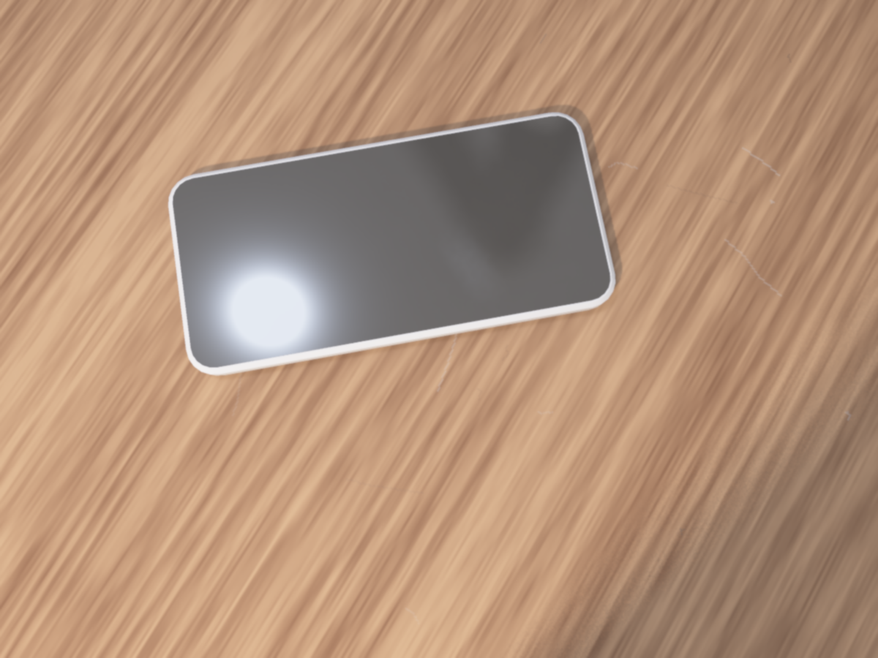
sensor-to-phone at (388, 243) distance: 0.224 m.
point (154, 531) depth value: 0.218 m.
point (189, 395) distance from viewpoint: 0.225 m.
point (560, 325) z-depth: 0.227 m.
